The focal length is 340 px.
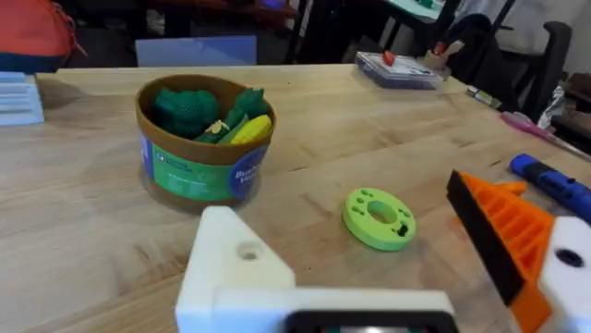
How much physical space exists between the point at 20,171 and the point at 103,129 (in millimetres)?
105

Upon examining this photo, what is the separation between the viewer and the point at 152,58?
1393 millimetres

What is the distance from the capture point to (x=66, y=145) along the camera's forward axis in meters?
0.39

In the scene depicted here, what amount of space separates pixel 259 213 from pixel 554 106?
177.2 centimetres

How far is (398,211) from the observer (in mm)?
420

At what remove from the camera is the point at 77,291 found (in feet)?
0.87

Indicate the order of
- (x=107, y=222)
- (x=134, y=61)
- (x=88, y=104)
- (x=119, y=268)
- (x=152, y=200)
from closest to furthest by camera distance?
(x=119, y=268), (x=107, y=222), (x=152, y=200), (x=88, y=104), (x=134, y=61)

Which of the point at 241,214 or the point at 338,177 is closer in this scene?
the point at 241,214

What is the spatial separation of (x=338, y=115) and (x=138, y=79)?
34.6 centimetres

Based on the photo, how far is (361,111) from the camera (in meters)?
0.66

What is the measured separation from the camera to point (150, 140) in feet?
1.00

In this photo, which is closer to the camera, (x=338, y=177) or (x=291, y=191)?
(x=291, y=191)

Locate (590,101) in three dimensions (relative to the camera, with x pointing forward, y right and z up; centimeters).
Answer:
(162.7, 144.1, 33.1)

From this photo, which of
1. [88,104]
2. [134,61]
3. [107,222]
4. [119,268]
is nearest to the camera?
[119,268]

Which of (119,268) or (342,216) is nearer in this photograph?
(119,268)

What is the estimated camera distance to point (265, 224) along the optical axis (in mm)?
370

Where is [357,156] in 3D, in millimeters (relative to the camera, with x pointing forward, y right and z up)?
(527, 102, 20)

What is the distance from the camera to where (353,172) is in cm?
49.0

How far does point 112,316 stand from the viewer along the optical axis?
0.26 m

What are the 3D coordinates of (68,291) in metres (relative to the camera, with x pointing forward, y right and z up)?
(0.265, -0.177, -0.096)

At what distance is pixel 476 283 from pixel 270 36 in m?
3.60

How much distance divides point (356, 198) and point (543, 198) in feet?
1.27

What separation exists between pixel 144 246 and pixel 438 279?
30.8cm
